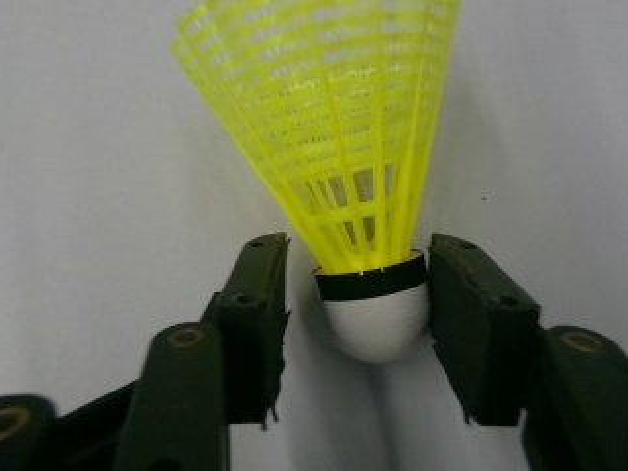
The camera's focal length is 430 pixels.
Which is nearer to the camera, would you say: pixel 377,375 or pixel 318,59? Return JSON. -> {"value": "pixel 318,59"}
Between pixel 263,305 and pixel 311,375, how much farther out is the latter? I need it in inches. Return JSON. -> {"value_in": 1.7}
How big is the depth gap between pixel 222,222 and pixel 542,409? I need it in inches. Return JSON. -> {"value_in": 2.2}
So how far is pixel 542,409 from pixel 222,222? I need it in inches. Return JSON. -> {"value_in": 3.4}
Camera distance of pixel 366,277? I need it in inches. Return JSON. -> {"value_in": 3.2}
Distance of pixel 311,375 relative to pixel 263,305? I need it in inches. Return JSON. -> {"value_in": 2.0}
